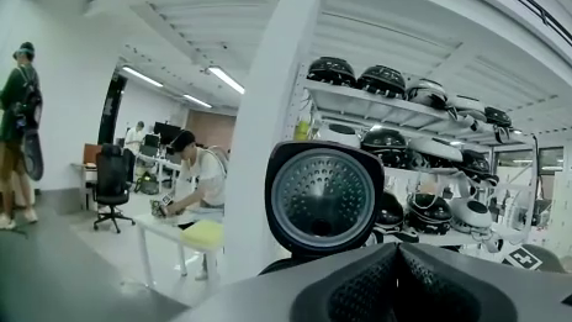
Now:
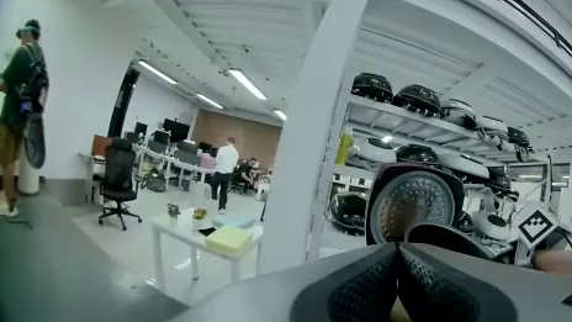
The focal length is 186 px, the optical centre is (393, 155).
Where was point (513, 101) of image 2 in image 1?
[499, 83]
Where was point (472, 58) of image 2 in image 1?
[451, 38]
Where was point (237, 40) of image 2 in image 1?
[214, 37]
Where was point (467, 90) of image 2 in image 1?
[448, 72]
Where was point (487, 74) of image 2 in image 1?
[468, 54]
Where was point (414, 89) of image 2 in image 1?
[376, 70]
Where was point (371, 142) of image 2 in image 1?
[333, 128]
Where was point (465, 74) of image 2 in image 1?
[445, 56]
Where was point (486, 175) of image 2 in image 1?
[459, 158]
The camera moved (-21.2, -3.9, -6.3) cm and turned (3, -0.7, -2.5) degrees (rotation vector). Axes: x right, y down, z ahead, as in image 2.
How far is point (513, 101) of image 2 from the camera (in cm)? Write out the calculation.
In image 1: (499, 83)
Lens distortion: too large to triangulate
Depth ≈ 262.7 cm
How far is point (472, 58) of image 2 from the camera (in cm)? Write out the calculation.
In image 1: (451, 38)
Lens distortion: too large to triangulate
Depth ≈ 193.6 cm
